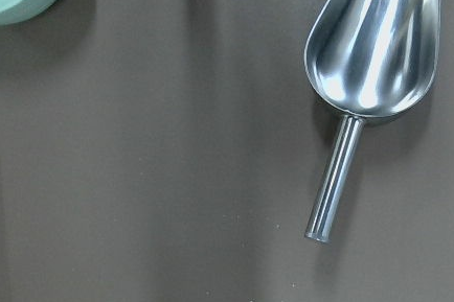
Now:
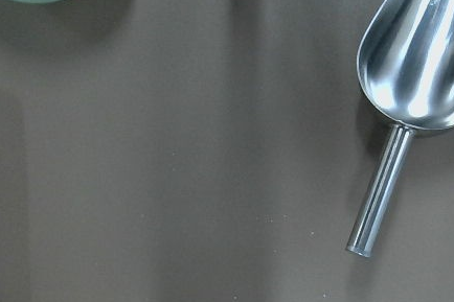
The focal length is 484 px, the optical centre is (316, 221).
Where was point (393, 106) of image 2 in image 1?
[343, 98]
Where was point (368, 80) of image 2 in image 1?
[318, 75]
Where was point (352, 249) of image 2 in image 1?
[309, 235]
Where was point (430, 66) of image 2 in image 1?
[376, 58]
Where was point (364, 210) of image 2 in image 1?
[320, 197]
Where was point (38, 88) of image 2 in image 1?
[8, 105]
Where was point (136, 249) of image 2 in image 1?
[110, 252]
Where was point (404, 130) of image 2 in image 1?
[353, 119]
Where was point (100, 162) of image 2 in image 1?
[71, 172]
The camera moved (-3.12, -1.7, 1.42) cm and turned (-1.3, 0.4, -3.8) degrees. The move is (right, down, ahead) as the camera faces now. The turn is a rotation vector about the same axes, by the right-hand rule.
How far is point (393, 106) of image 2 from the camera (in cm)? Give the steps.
Same point in image 1: (343, 98)
Lens distortion: small
With the camera's turn undone = (343, 98) rotated by (1.3, -0.4, 3.8) degrees = (348, 88)
Shift in x = 348 - 393 = -45 px
Pixels from centre = 348 - 316 = 32 px
Depth = (focal length × move right - pixels from centre × move ahead) / shift = (484 × (-3.12) - 32 × 1.42) / (-45) = (-1510.08 - 45.44) / (-45) = -1555.52 / (-45) = 34.6 cm
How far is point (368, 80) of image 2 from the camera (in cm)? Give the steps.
Same point in image 1: (318, 75)
Lens distortion: small
With the camera's turn undone = (318, 75) rotated by (1.3, -0.4, 3.8) degrees = (325, 63)
Shift in x = 325 - 368 = -43 px
Pixels from centre = 325 - 316 = 9 px
Depth = (focal length × move right - pixels from centre × move ahead) / shift = (484 × (-3.12) - 9 × 1.42) / (-43) = (-1510.08 - 12.78) / (-43) = -1522.86 / (-43) = 35.4 cm
